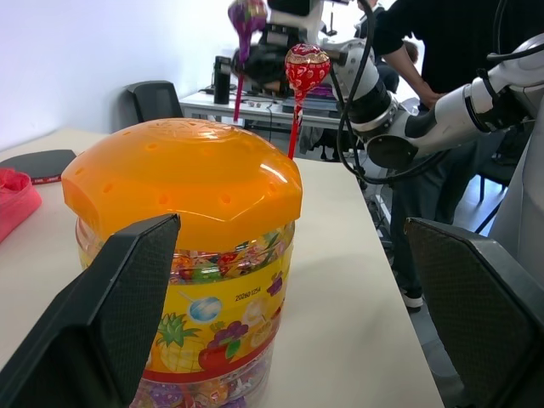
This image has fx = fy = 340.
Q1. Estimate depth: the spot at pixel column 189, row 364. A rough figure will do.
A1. 17 cm from the camera.

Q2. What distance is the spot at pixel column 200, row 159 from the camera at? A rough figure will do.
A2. Looks like 15 cm.

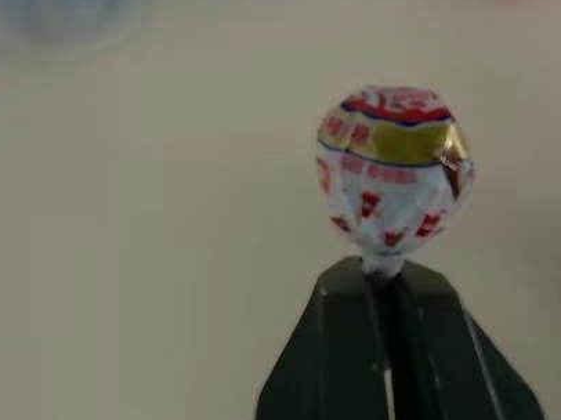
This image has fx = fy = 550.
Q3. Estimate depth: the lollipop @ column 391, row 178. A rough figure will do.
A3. 8 cm from the camera.

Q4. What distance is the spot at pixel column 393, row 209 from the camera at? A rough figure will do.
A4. Looks like 8 cm.

